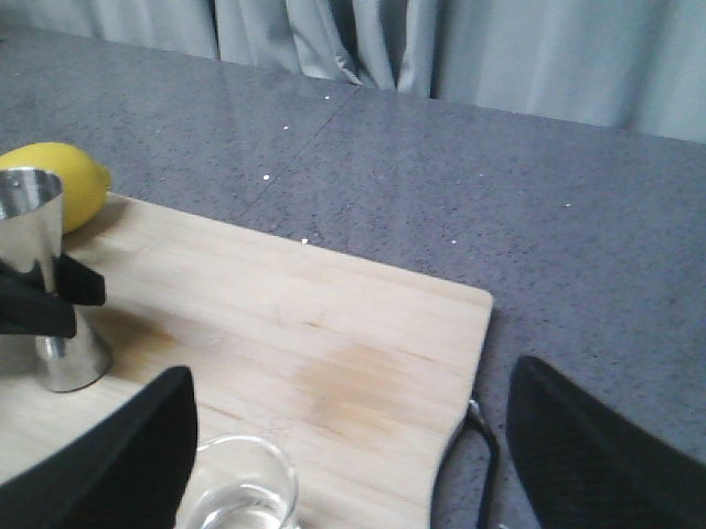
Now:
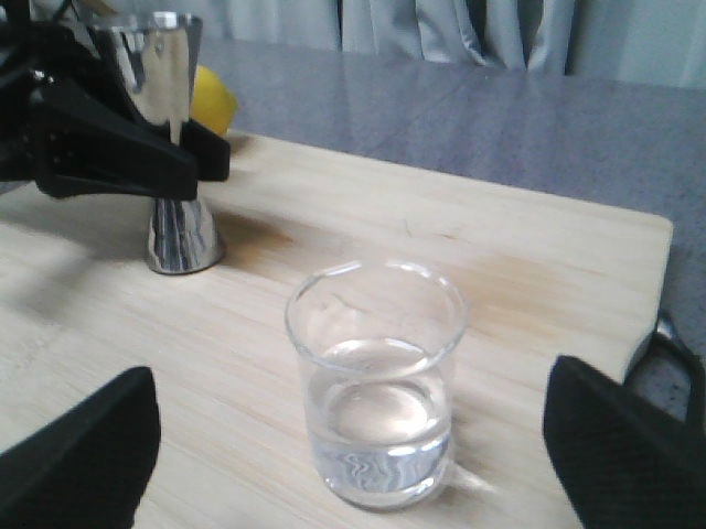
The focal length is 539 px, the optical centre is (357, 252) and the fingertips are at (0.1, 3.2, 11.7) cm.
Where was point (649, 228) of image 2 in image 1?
[473, 305]
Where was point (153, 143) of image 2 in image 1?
[29, 295]
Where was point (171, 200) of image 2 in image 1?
[53, 335]
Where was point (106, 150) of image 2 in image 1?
out of view
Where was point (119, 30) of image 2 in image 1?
out of view
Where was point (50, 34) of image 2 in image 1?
out of view
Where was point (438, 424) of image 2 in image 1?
out of view
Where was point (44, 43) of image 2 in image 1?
out of view
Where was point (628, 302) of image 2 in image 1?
[448, 389]
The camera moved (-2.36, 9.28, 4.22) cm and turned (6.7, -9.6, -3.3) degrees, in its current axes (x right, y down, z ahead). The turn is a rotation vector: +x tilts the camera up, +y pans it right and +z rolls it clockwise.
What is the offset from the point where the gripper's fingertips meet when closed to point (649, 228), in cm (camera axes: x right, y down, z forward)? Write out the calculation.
Match in image 1: (473, 305)
Lens distortion: small
Corrected for the turn = (473, 305) rotated by (-6.7, 9.6, 3.3) degrees = (570, 384)
Parallax in y = 384 − 228 = 156 px
Pixels from centre = 384 − 252 = 132 px
Depth = (focal length × move down − pixels from centre × move ahead) / parallax = (539 × 9.28 − 132 × 4.22) / 156 = (5001.92 − 557.04) / 156 = 4444.88 / 156 = 28.5 cm
Right of the camera = (x − centre x) × depth / focal length = (649 − 357) × 28.5 / 539 = 15.4 cm
Down from the camera = (y − centre y) × depth / focal length = (228 − 252) × 28.5 / 539 = -1.3 cm
Offset = (right, down, depth) − fingertips = (15.4, -1.3, 28.5) − (0.1, 3.2, 11.7) = (15.3, -4.5, 16.8) cm
Between the fingers? no
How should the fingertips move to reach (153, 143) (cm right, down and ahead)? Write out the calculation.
Match in image 1: (29, 295)
Lens distortion: small
Corrected for the turn = (29, 295) rotated by (-6.7, 9.6, 3.3) degrees = (135, 338)
Parallax in y = 338 − 143 = 195 px
Pixels from centre = 338 − 252 = 86 px
Depth = (focal length × move down − pixels from centre × move ahead) / parallax = (539 × 9.28 − 86 × 4.22) / 195 = (5001.92 − 362.92) / 195 = 4639 / 195 = 23.8 cm
Right of the camera = (x − centre x) × depth / focal length = (153 − 357) × 23.8 / 539 = -9.0 cm
Down from the camera = (y − centre y) × depth / focal length = (143 − 252) × 23.8 / 539 = -4.8 cm
Offset = (right, down, depth) − fingertips = (-9.0, -4.8, 23.8) − (0.1, 3.2, 11.7) = (-9.1, -8.0, 12.1) cm
Between the fingers? no
